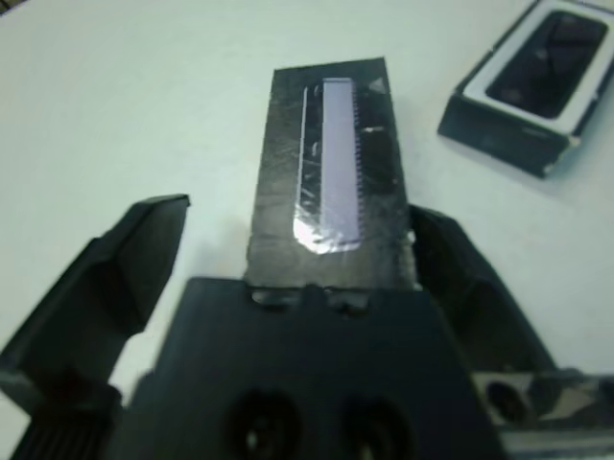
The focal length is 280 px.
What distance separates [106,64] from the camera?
0.224m

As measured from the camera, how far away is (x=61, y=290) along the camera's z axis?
0.203ft

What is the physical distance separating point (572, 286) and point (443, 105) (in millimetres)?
103

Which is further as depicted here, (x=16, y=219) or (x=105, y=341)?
(x=16, y=219)

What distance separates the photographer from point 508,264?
0.107 meters

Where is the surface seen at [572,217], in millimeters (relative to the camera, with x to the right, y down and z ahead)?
(113, -6, 112)

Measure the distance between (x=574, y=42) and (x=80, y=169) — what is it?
0.904ft

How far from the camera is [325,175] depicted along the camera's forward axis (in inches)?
3.84

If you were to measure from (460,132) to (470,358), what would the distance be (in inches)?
4.21

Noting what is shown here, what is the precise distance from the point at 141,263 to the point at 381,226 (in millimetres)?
71

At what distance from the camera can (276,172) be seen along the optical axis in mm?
101

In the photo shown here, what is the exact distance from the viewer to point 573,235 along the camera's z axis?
10.9 cm

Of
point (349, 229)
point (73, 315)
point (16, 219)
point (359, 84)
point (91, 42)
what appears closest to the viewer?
point (73, 315)

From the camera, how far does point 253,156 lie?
156mm

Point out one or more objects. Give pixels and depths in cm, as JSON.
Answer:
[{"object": "lid", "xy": [330, 169], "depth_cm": 9.9}]

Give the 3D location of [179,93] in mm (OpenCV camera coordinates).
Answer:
(-77, -94, 191)

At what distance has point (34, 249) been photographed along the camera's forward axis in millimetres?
146

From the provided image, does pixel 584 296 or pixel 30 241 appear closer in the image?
pixel 584 296
